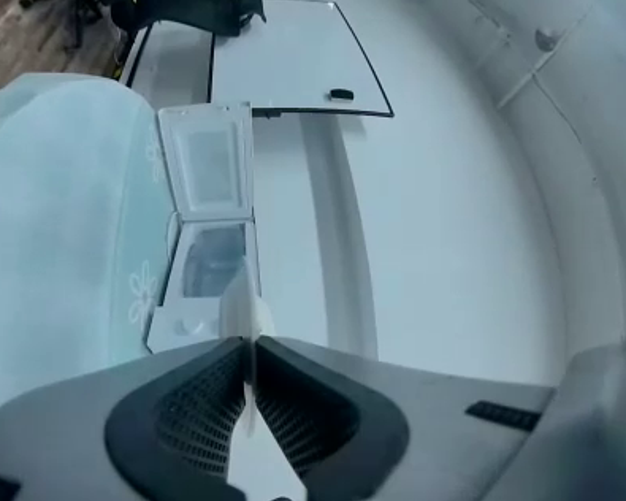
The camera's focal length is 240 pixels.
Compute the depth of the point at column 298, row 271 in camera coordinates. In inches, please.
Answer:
45.9
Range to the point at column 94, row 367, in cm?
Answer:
24.3
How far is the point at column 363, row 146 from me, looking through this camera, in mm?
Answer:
1218
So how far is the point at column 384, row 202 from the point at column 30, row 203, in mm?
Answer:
1238
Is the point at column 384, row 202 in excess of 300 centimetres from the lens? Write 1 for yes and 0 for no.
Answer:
0
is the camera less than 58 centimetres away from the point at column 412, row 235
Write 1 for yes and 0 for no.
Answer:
0
